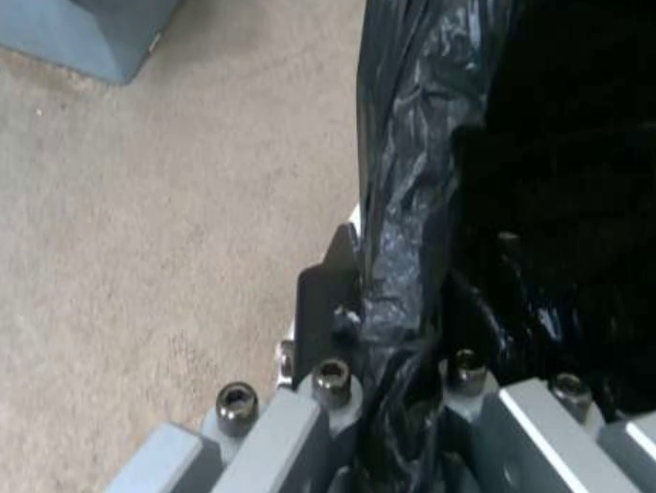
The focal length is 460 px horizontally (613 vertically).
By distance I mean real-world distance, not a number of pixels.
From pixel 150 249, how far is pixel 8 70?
1.028 feet

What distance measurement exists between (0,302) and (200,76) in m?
0.283

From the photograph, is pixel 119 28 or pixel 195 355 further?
pixel 119 28

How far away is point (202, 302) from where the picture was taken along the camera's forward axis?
43.7cm

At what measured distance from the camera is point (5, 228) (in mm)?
484

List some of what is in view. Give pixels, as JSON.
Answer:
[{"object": "liner", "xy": [402, 232]}]

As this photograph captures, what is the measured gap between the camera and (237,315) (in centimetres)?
43.0

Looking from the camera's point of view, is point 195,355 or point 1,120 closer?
point 195,355

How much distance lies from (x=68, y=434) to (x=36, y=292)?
12.5cm

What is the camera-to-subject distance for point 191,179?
493 millimetres

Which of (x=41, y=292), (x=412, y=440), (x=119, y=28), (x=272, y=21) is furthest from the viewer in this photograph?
(x=272, y=21)

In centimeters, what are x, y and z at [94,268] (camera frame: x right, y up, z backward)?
(-23.7, -1.7, -45.7)

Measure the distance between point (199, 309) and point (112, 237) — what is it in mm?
120

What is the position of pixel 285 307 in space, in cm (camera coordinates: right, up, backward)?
(-4.0, -4.3, -43.3)

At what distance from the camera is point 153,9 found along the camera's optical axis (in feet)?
1.817

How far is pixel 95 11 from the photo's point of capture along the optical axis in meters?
0.440

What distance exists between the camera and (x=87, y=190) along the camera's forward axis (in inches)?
19.50

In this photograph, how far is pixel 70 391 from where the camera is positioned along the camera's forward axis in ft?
1.341
